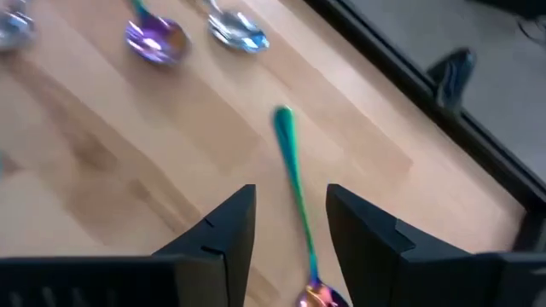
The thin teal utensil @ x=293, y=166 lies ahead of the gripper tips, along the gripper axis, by 4.3 inches.
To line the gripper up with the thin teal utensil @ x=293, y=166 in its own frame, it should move 0.2 inches to the right and 1.3 inches down.
